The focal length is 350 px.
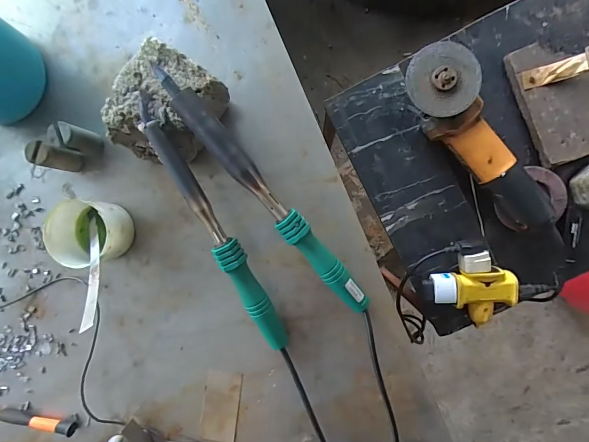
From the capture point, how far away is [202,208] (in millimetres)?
320

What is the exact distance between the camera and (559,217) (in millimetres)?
513

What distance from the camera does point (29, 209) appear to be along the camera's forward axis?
0.393 meters

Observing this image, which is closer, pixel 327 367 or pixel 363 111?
pixel 327 367

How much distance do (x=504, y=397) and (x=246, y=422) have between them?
109.5 centimetres

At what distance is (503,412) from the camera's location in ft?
3.676

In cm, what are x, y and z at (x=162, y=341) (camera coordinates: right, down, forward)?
(-14.7, 13.4, 38.5)

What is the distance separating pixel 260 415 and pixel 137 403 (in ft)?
0.461

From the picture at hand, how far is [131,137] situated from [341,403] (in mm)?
353

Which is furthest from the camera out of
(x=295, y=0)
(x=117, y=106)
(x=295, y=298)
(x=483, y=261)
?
(x=295, y=0)

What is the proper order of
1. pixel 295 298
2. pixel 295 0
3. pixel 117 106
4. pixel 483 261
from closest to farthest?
1. pixel 117 106
2. pixel 295 298
3. pixel 483 261
4. pixel 295 0

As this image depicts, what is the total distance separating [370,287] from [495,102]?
0.370 metres

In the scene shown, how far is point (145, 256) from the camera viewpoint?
15.02 inches

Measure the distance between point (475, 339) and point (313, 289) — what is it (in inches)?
38.29

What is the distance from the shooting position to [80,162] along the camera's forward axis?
1.263 ft

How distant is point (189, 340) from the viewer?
38.8cm

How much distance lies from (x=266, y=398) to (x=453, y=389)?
0.987 meters

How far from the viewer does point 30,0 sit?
38.3 cm

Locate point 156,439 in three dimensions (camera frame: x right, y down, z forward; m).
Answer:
(-0.153, 0.242, 0.385)

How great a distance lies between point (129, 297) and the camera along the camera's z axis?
1.263ft

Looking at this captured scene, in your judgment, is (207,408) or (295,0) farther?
(295,0)

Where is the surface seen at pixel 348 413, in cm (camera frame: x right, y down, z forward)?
(5.9, 21.0, 38.0)
